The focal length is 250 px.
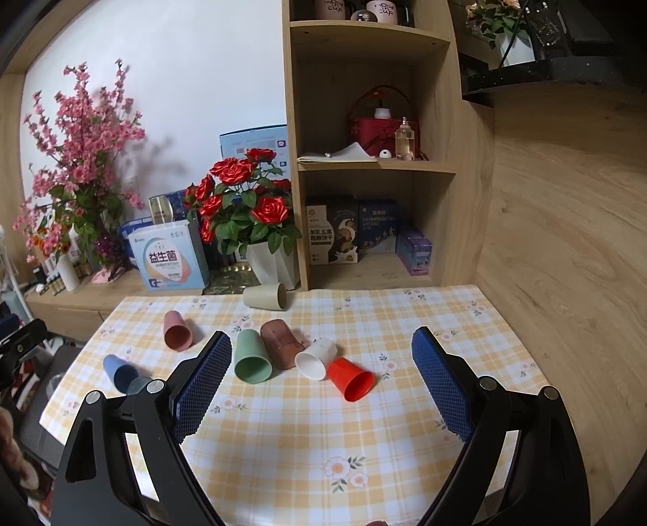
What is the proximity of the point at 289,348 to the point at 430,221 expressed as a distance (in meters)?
0.590

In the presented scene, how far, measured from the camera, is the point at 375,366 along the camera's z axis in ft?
1.489

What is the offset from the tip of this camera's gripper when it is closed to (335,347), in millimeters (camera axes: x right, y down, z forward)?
(29, 114, 334)

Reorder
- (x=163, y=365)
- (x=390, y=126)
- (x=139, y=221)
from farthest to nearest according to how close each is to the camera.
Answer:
(x=139, y=221)
(x=390, y=126)
(x=163, y=365)

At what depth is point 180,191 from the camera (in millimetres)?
743

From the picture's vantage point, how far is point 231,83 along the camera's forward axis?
701 mm

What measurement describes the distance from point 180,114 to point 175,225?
49.0 cm

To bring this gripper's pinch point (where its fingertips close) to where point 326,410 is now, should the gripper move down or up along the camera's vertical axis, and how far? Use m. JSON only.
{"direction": "down", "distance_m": 0.202}

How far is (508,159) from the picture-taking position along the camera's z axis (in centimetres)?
44.3

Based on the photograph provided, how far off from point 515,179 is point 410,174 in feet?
1.496

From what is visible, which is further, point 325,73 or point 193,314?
point 325,73

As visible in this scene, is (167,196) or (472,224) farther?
(167,196)

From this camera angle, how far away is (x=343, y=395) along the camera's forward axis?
37.1 cm

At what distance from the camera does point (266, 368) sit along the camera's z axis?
0.448 meters

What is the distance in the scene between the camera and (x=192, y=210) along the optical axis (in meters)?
0.617

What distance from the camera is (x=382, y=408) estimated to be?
36.7cm

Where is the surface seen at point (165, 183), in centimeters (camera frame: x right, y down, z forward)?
(-66.0, -36.4, 87.7)

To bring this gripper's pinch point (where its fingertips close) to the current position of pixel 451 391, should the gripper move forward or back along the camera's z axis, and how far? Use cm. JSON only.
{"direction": "back", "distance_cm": 5.8}

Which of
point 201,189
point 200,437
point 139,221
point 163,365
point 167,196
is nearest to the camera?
point 200,437

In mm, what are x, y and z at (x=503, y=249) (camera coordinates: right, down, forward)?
(484, -50, 529)

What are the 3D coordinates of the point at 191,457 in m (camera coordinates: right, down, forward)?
(-0.207, 0.305, 0.278)

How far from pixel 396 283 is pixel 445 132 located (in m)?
0.480

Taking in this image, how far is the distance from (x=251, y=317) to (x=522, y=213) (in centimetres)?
72.0

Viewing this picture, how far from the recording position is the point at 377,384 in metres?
0.413

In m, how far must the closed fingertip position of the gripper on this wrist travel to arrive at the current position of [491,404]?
0.090

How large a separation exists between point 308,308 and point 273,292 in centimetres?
10.1

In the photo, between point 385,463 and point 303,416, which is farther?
point 303,416
